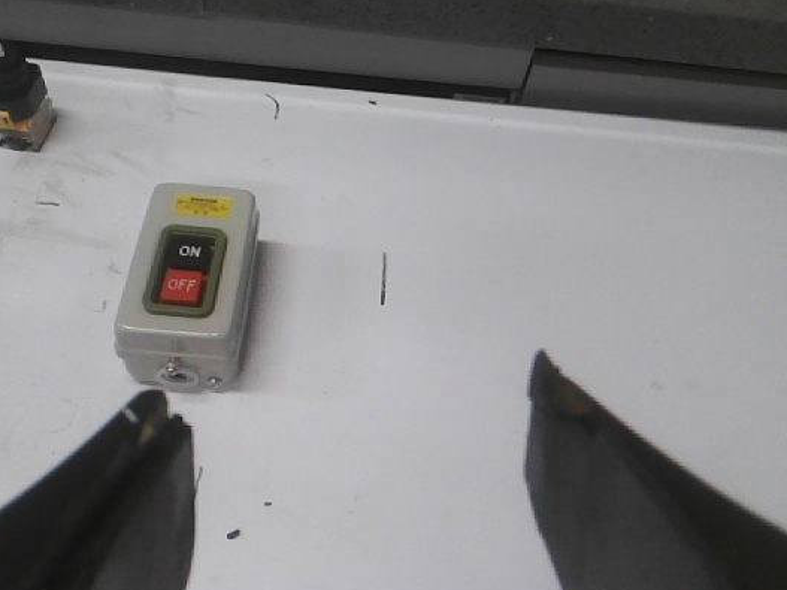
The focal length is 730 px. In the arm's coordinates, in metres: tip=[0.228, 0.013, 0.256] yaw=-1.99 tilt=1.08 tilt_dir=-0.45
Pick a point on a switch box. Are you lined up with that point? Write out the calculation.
Switch box: pixel (184, 306)
Spot straight below the gripper: below the image
Gap right in the image ≈ -0.072 m
Gap up in the image ≈ 0.151 m
Image right, in the arm's axes = (cos(yaw), sin(yaw)) = (cos(-1.99), sin(-1.99)) = (-0.407, -0.913)
Image up, in the arm's axes = (-sin(yaw), cos(yaw)) = (0.913, -0.407)
Move = gap right × image right + gap up × image up = -0.072 × (-0.407, -0.913) + 0.151 × (0.913, -0.407) = (0.167, 0.004) m
Target = tip + move = (0.228, 0.013) + (0.167, 0.004) = (0.395, 0.017) m
Length of the move = √(0.167² + 0.004²) = 0.167 m
Lined up (within 0.02 m)? 0.167 ≥ 0.02, so no
